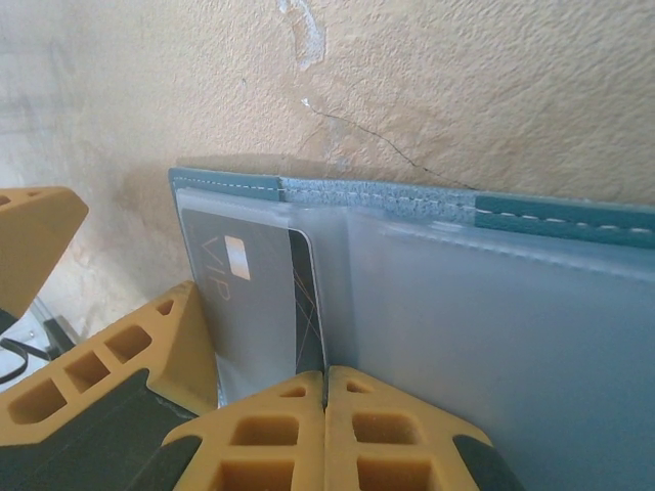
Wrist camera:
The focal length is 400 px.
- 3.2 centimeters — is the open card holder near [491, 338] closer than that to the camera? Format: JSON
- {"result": false}
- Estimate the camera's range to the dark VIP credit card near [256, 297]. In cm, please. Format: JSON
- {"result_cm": 10.6}
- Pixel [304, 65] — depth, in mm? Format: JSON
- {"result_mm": 80}
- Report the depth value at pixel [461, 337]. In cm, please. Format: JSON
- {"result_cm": 7.0}
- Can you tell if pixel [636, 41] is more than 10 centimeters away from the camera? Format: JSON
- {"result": false}
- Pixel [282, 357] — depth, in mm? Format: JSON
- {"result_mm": 107}
